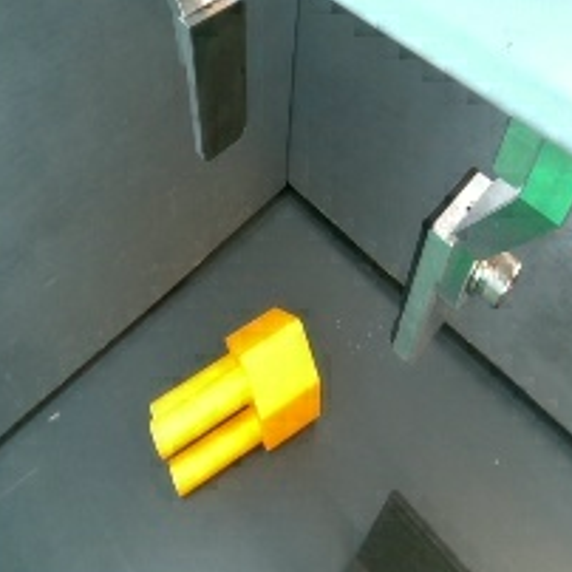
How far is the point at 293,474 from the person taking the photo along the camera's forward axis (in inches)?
11.51

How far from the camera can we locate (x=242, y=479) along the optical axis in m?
0.29

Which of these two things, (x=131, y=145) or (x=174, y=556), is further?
(x=131, y=145)

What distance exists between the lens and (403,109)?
0.36 m

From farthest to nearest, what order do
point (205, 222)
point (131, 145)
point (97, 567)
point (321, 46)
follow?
point (321, 46) > point (205, 222) > point (131, 145) > point (97, 567)

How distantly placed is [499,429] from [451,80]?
0.20 m

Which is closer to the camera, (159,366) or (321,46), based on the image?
(159,366)

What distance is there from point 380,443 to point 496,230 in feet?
0.71

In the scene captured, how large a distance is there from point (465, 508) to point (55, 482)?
27.0 cm

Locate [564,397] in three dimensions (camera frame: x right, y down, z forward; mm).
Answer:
(190, 57, 301)

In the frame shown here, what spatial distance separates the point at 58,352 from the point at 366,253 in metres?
0.25

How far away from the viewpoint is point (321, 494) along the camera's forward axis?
28.6 centimetres

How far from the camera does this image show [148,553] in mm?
266

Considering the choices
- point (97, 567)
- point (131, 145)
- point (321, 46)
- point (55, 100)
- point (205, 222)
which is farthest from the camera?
point (321, 46)

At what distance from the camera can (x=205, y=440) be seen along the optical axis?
28.1cm

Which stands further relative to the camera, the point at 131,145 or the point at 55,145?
the point at 131,145

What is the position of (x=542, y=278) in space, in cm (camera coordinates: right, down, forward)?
(17.9, -0.4, 31.1)

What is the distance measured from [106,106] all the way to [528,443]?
1.155 feet

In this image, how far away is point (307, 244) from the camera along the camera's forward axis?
0.39m

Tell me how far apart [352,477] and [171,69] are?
0.27 meters

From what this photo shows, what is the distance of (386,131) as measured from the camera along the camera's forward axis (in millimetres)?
370

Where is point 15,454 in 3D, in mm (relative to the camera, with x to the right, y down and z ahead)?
(-186, 87, 295)

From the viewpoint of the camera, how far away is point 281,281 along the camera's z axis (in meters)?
0.37
